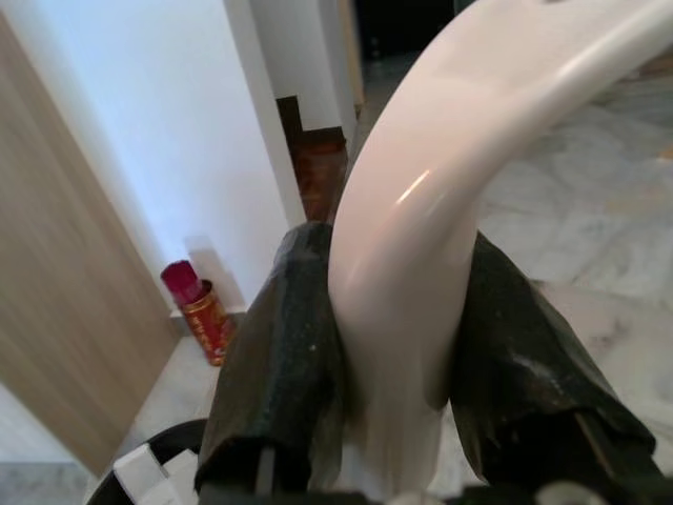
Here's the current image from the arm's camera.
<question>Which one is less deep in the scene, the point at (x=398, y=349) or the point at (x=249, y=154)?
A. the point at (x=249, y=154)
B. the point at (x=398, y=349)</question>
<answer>B. the point at (x=398, y=349)</answer>
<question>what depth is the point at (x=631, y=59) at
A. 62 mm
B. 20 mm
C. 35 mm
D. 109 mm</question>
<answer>A. 62 mm</answer>
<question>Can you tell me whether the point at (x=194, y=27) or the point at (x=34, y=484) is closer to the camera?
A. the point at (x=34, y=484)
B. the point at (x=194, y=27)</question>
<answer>B. the point at (x=194, y=27)</answer>
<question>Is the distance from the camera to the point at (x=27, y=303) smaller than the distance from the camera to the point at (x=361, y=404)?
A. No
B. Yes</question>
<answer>A. No</answer>
